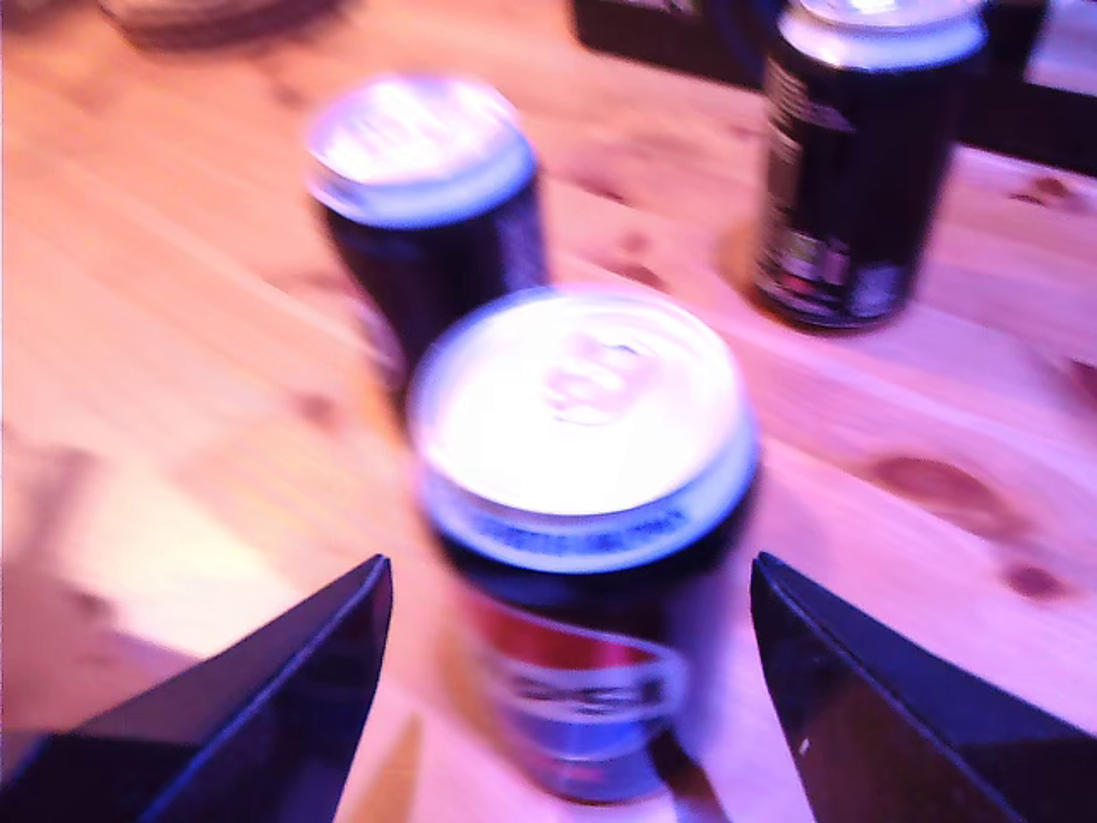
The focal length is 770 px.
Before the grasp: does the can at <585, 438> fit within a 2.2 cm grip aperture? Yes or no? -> no
